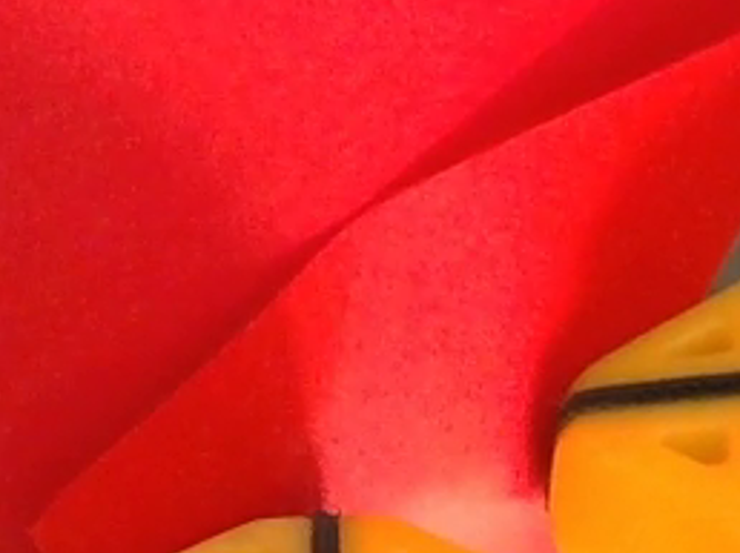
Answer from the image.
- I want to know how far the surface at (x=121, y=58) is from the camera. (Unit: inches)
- 2.8 inches
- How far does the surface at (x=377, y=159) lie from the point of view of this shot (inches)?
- 3.4 inches
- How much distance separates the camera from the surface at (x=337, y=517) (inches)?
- 3.6 inches
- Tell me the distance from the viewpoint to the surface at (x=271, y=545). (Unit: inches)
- 3.4 inches
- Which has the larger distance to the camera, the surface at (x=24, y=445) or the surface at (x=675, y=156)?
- the surface at (x=675, y=156)
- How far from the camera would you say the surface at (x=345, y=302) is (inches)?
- 3.5 inches
